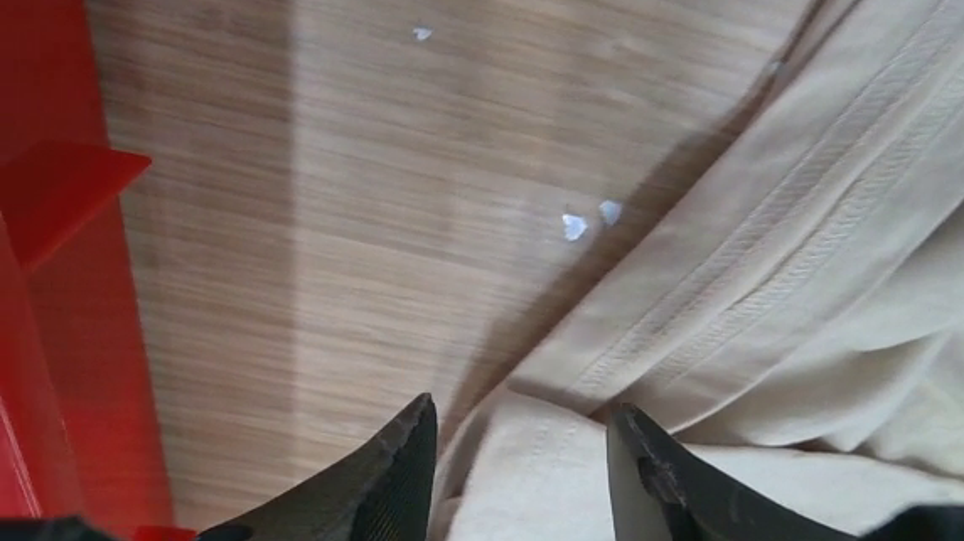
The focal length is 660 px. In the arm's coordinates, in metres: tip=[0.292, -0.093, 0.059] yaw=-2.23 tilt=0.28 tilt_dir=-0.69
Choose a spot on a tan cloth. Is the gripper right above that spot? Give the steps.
Tan cloth: at (855, 299)
Where the gripper would land: (526, 301)
Gap right in the image ≈ 0.086 m
Gap up in the image ≈ 0.010 m
Image right, in the arm's axes = (cos(yaw), sin(yaw)) = (cos(-2.23), sin(-2.23)) = (-0.612, -0.790)
Image up, in the arm's axes = (-sin(yaw), cos(yaw)) = (0.790, -0.612)
Move = gap right × image right + gap up × image up = 0.086 × (-0.612, -0.790) + 0.010 × (0.790, -0.612) = (-0.045, -0.074) m
Goal = tip + move = (0.292, -0.093) + (-0.045, -0.074) = (0.247, -0.167) m
Length of the move = √((-0.045)² + (-0.074)²) = 0.087 m
Lined up (within 0.02 m)? 0.087 ≥ 0.02, so no
